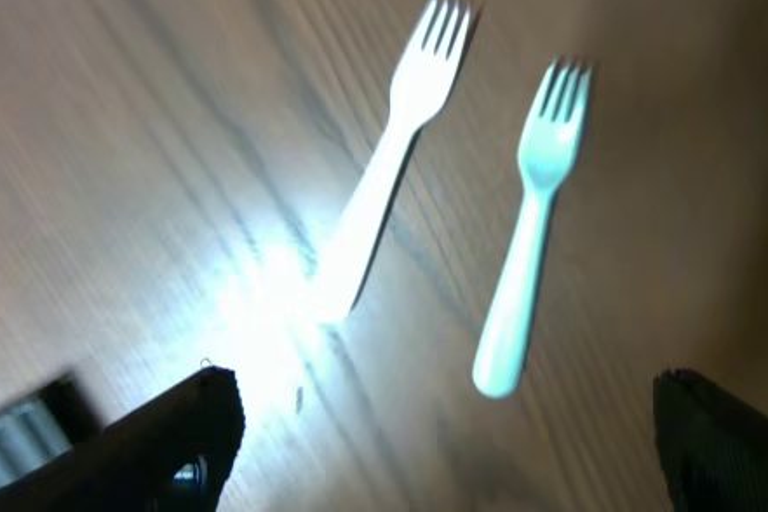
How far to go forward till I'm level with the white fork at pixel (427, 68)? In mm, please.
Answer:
197 mm
